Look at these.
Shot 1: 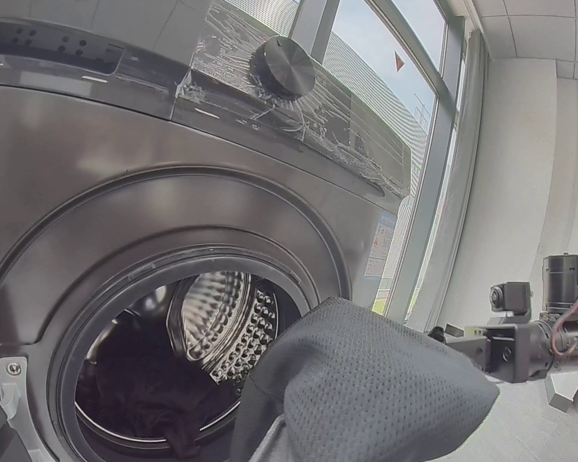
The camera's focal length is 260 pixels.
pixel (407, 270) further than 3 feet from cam yes
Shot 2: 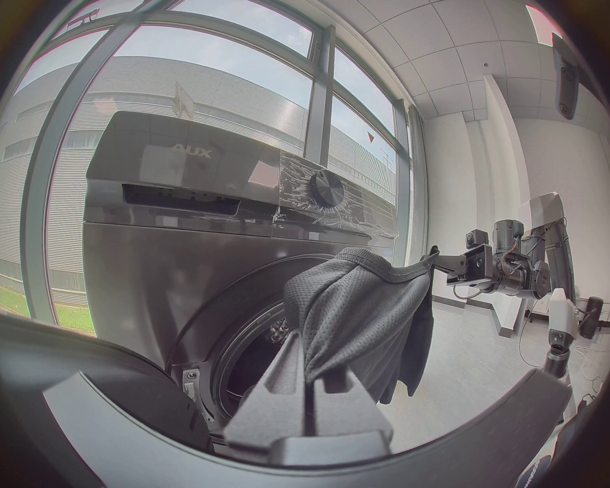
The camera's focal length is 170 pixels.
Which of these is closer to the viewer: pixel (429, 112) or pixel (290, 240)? It's pixel (290, 240).
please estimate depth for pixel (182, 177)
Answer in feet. It's roughly 0.4 feet from the lens.
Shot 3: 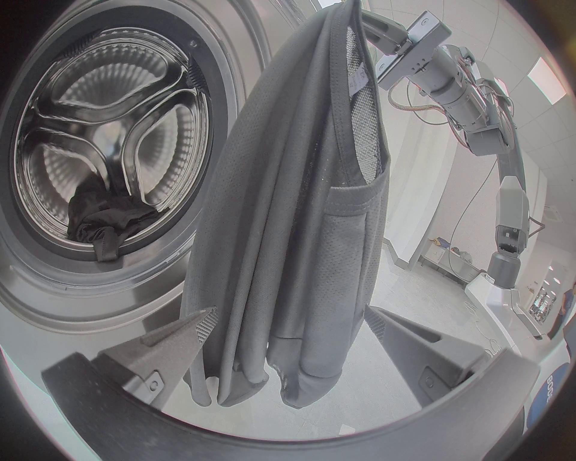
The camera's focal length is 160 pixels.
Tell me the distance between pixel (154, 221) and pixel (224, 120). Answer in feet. 0.7 feet
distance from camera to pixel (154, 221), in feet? Approximately 0.8 feet.
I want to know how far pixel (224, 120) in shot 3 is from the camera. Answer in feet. That's 0.6 feet.
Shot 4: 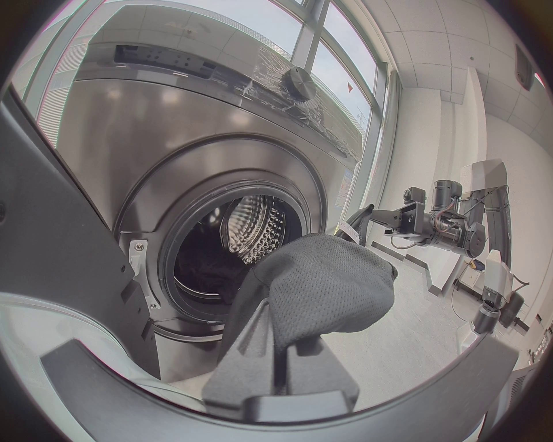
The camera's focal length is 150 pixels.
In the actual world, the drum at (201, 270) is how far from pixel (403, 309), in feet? Around 4.6 feet.
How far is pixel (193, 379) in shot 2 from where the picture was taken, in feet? The depth is 0.5 feet.
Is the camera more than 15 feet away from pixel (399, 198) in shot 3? no
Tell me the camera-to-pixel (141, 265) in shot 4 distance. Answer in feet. Somewhere near 0.5 feet.
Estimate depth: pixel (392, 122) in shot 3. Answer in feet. Roughly 5.6 feet from the viewpoint.
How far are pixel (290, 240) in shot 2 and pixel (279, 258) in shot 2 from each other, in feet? Straight line: 0.1 feet.
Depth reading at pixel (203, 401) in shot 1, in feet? Roughly 1.3 feet.
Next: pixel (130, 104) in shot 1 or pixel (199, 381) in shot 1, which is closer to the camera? Pixel (130, 104) in shot 1 is closer.
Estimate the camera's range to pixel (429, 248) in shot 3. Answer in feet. 5.8 feet from the camera.
